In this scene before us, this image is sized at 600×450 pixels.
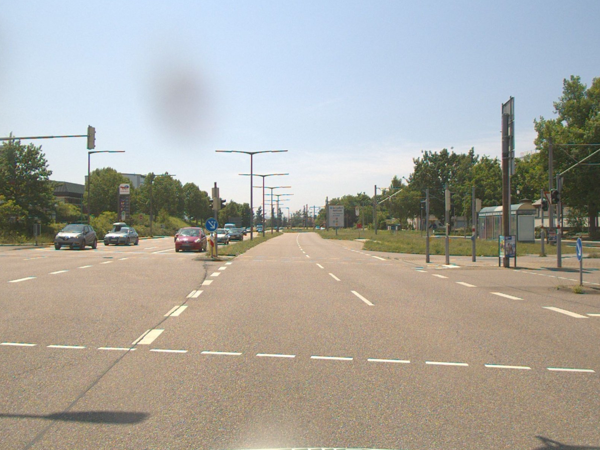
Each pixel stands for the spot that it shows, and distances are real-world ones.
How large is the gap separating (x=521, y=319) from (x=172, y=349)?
243 inches

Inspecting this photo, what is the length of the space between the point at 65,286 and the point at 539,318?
1119 cm

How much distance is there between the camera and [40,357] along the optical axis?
730cm

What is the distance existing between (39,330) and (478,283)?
41.6ft

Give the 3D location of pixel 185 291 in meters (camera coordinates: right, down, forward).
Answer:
(-2.77, 1.54, 14.68)

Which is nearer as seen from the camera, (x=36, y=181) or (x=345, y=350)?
(x=345, y=350)

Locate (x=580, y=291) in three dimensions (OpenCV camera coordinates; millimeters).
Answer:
(7224, 1627, 15798)

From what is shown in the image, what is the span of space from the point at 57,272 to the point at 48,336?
12.5 m

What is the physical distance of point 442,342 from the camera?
845 centimetres

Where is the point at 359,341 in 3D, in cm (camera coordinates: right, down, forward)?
(82, 154, 845)

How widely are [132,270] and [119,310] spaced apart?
10.9 metres

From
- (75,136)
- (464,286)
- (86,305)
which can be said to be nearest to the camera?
(86,305)

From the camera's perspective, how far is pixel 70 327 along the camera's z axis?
9320 mm

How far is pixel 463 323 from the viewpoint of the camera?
33.2 feet

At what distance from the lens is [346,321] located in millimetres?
10086

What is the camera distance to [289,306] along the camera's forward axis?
12.1 meters

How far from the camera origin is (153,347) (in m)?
7.87

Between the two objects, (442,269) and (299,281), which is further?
(442,269)

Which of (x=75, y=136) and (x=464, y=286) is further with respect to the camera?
(x=75, y=136)

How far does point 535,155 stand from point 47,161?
1933 inches

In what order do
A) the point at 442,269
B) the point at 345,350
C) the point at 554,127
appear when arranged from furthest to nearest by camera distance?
1. the point at 554,127
2. the point at 442,269
3. the point at 345,350

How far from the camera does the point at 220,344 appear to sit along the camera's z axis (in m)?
8.11

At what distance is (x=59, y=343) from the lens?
26.8 feet
